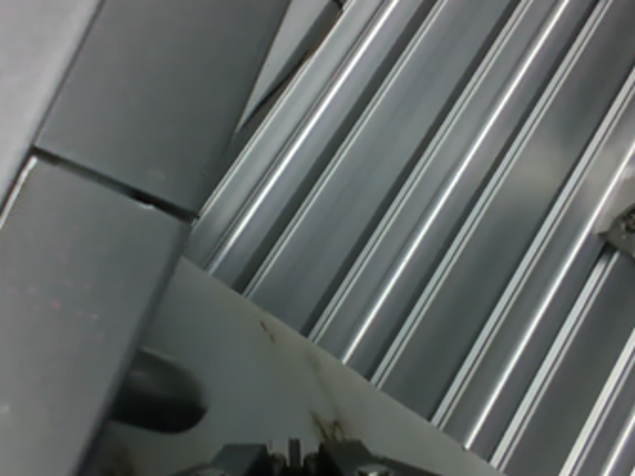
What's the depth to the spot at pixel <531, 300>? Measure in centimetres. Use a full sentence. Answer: The distance between the camera and the spot at pixel <531, 300> comes out to 46.0 centimetres.
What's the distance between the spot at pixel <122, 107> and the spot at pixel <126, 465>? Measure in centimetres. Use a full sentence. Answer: Going straight from the spot at pixel <122, 107> to the spot at pixel <126, 465> covers 29.0 centimetres.
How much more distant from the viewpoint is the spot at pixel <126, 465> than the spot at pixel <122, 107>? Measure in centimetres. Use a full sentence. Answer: Behind the spot at pixel <122, 107>, at a greater camera distance, sits the spot at pixel <126, 465>, by 25.9 centimetres.
